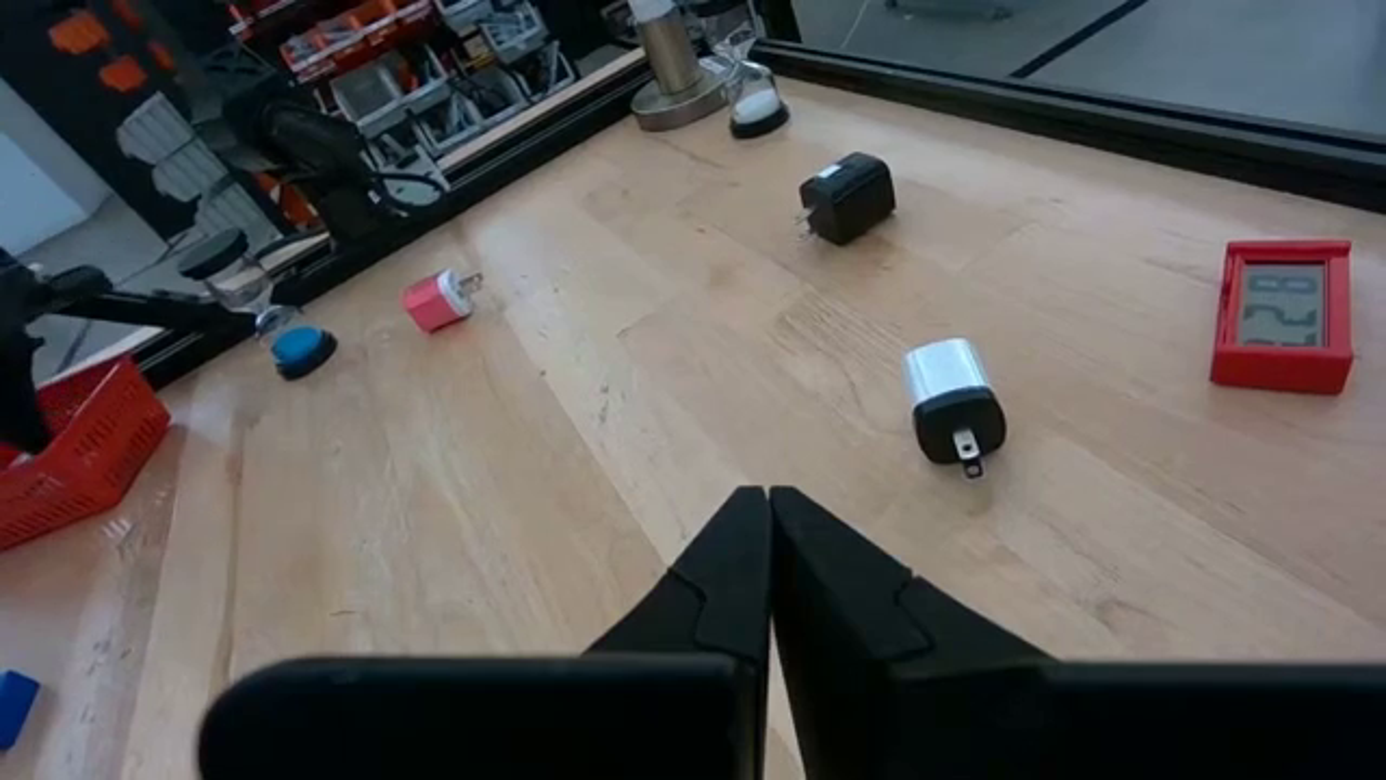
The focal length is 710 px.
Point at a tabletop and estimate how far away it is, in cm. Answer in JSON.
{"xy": [542, 499], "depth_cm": 31.9}
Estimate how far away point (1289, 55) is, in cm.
173.1
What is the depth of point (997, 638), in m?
0.061
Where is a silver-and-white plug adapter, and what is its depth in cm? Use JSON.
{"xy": [949, 399], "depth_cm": 23.8}
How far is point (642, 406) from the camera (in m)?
0.341
